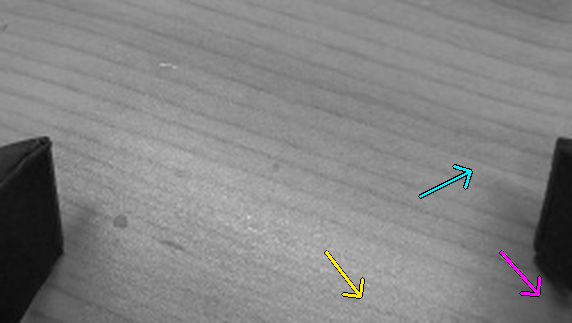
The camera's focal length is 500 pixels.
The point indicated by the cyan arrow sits 11 cm from the camera.
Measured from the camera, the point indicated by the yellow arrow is 10 cm away.
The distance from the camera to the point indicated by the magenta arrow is 10 cm.
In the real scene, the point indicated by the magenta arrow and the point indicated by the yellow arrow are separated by 3 cm, point to point.
